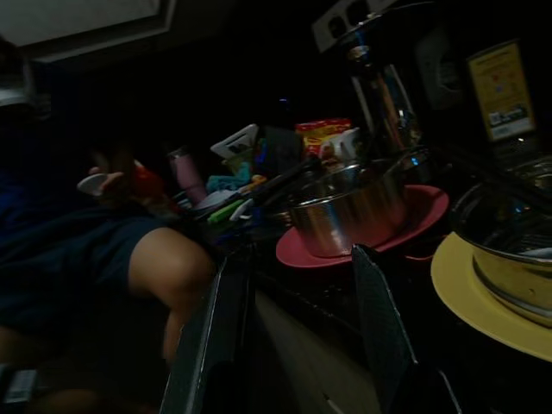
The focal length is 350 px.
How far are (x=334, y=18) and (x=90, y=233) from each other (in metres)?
0.792

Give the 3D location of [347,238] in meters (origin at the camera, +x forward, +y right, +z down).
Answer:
(0.369, 0.078, 0.042)

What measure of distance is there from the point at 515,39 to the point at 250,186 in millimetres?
676

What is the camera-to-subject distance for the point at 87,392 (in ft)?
2.503

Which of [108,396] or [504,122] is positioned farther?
[108,396]

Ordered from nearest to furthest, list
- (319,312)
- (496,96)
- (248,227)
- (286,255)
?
1. (319,312)
2. (286,255)
3. (496,96)
4. (248,227)

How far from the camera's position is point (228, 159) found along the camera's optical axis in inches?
46.42

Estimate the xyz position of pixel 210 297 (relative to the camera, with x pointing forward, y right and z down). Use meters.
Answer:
(0.079, -0.014, 0.022)

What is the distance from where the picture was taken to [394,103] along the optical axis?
22.30 inches

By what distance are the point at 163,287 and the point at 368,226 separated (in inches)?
18.37

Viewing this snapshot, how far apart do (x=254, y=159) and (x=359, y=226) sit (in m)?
0.633

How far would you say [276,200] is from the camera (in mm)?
780

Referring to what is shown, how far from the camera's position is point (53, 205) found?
2.760 ft

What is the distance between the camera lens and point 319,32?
944 mm

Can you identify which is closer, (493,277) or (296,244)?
(493,277)

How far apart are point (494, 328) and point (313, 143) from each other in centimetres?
76.2

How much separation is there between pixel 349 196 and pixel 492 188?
0.130 metres

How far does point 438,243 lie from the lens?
0.328 meters

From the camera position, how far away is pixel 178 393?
0.061 metres

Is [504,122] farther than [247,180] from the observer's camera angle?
No

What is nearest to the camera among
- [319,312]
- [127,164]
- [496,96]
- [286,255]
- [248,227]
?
[319,312]

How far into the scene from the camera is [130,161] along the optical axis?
1.000 m

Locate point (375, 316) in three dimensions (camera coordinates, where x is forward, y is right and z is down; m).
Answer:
(0.085, 0.025, 0.029)
